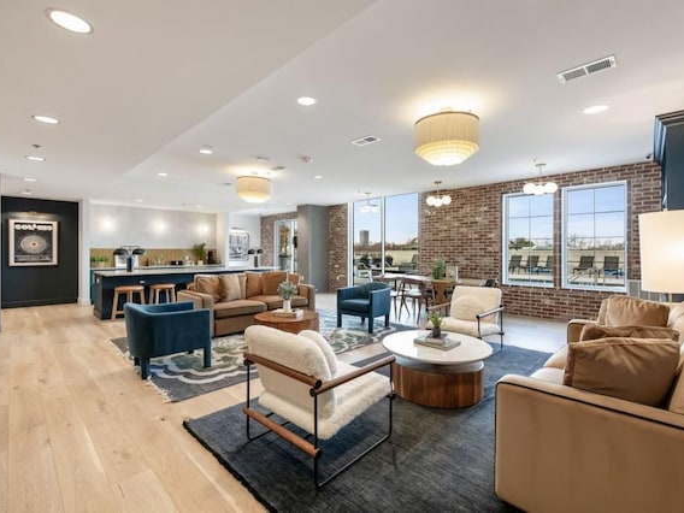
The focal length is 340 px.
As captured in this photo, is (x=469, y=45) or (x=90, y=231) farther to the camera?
(x=90, y=231)

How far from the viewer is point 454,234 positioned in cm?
797

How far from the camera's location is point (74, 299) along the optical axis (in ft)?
29.7

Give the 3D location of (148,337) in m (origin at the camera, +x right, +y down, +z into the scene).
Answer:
(-2.01, 0.85, 3.62)

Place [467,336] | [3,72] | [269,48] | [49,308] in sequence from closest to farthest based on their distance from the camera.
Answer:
1. [269,48]
2. [3,72]
3. [467,336]
4. [49,308]

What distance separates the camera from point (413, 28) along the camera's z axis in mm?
2235

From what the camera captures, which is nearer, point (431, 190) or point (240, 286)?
point (240, 286)

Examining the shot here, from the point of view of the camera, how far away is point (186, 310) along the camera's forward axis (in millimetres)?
4449

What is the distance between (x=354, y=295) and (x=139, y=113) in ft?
13.3

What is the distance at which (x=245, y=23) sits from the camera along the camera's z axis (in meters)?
1.94

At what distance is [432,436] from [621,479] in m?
1.26

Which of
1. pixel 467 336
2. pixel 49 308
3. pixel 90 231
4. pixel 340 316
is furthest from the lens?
pixel 90 231

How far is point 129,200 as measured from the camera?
9681mm

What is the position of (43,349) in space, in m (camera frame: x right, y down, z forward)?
(-4.06, 1.28, 4.81)

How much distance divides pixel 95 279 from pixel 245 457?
6909 mm

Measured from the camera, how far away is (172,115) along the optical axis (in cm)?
331

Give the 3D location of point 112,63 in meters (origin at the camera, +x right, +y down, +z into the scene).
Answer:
(-1.59, -1.34, 2.42)

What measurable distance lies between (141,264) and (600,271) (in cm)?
1247

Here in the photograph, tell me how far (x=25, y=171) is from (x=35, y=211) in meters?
3.67

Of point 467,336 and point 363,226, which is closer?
point 467,336

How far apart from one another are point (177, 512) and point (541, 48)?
12.3ft

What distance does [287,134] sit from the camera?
13.9 feet

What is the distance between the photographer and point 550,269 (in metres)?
6.68
